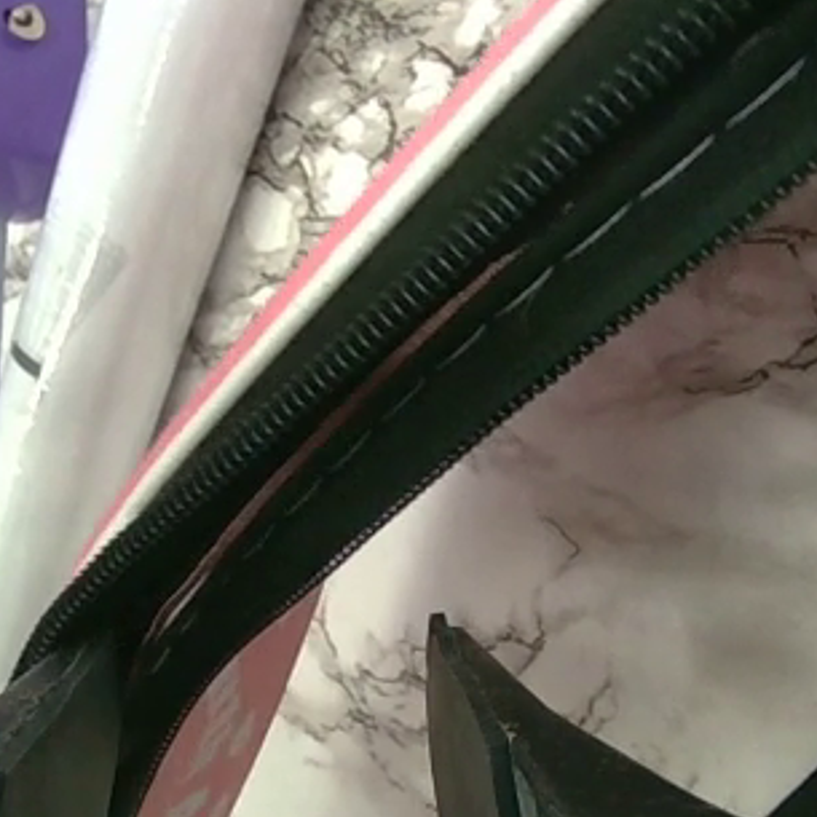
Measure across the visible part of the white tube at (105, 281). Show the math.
Physical size ≈ 6.1 cm
Opposite edges: (35, 258), (193, 311)
Size in pixels = √((193 − 35)² + (311 − 258)²) = 167 px
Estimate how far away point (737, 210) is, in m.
0.094
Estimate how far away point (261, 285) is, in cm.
39.3
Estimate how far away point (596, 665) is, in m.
0.275
